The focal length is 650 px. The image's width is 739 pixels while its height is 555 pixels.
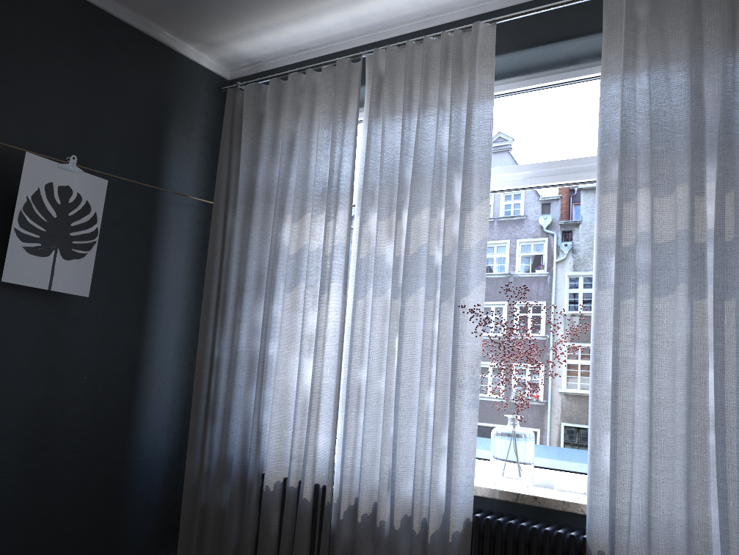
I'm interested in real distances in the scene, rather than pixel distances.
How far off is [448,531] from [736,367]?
1186mm

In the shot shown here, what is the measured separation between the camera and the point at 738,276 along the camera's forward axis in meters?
2.11

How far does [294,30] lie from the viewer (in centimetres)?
342

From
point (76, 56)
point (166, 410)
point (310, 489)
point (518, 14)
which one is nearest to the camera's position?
point (518, 14)

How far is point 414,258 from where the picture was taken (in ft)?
9.15

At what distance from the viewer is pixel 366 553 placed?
2699 millimetres

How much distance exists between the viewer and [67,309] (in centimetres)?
306

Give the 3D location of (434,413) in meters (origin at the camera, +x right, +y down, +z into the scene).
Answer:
(0.26, 0.54, 2.58)

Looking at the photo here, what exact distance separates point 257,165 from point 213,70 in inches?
30.4

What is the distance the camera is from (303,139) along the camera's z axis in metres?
3.28

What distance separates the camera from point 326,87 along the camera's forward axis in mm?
3270

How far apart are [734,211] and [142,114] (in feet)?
9.16

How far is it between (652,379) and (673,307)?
26 cm

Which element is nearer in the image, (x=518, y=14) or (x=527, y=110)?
(x=518, y=14)

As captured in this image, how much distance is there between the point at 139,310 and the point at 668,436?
2.54 metres

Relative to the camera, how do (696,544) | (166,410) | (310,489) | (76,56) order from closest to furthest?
(696,544) → (310,489) → (76,56) → (166,410)

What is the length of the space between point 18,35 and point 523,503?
2926 millimetres

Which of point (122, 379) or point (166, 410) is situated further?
point (166, 410)

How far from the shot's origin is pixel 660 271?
2226mm

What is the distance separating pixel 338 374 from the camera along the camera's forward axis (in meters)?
2.92

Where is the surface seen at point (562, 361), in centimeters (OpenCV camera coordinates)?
(83, 36, 279)

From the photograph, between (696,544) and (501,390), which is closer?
(696,544)

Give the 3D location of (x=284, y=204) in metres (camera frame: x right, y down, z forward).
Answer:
(-0.43, -0.37, 3.33)
